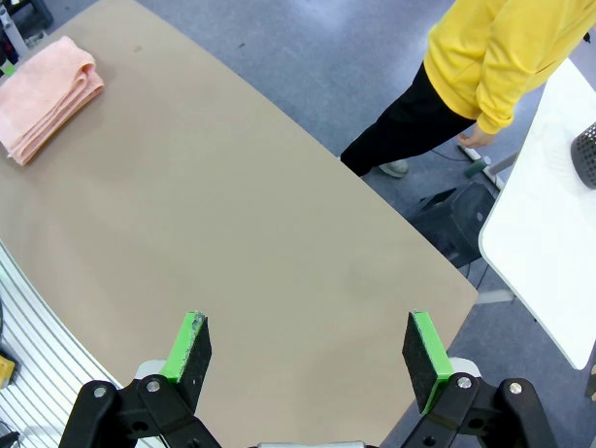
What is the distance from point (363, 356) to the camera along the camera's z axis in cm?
61.8

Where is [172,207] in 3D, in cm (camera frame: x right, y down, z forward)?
(-22.9, -3.1, 61.3)

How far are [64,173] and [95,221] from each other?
128 millimetres

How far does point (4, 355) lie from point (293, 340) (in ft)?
2.290

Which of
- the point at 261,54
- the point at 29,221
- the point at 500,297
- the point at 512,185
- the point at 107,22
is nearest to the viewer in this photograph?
the point at 29,221

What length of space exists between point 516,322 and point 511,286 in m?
1.296

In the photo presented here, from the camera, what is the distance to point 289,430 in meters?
0.557

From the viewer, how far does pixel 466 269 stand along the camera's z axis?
1.675m

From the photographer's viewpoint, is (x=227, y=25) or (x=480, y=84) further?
(x=227, y=25)

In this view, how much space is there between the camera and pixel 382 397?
1.985 ft

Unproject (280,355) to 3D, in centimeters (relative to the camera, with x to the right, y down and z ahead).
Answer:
(-3.1, 23.0, 58.9)

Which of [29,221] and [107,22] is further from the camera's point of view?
[107,22]

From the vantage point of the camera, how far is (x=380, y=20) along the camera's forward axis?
2.043 m

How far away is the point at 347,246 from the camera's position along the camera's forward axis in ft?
2.179

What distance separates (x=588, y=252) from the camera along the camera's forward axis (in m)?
0.839

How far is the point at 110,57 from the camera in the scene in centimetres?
66.1

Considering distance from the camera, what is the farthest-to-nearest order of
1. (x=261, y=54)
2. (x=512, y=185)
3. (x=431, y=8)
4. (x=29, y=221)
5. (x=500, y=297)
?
(x=431, y=8) → (x=261, y=54) → (x=500, y=297) → (x=512, y=185) → (x=29, y=221)

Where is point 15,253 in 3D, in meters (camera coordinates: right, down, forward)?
(-0.549, 0.054, 0.524)

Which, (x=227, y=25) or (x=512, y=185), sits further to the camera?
(x=227, y=25)

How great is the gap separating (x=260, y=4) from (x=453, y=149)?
57.77 inches

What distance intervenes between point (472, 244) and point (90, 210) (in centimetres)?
127.2

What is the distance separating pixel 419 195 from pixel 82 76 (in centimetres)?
161.1

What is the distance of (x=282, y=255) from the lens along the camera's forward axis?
0.634 metres
